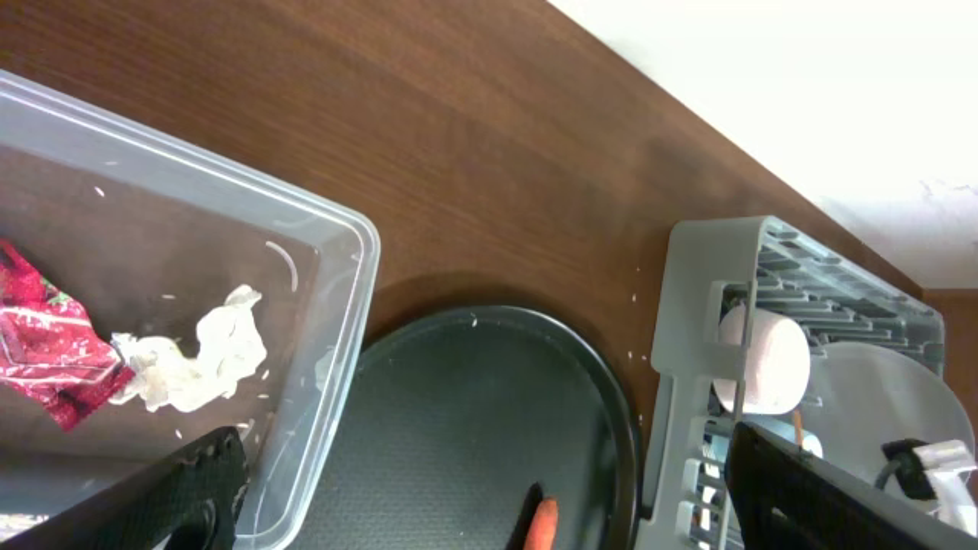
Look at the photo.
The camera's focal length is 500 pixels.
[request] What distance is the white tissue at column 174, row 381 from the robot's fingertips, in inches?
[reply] 10.7 inches
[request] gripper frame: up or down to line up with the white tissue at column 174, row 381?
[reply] down
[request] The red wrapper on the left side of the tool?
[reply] yep
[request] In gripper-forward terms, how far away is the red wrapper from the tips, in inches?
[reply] 5.8 inches
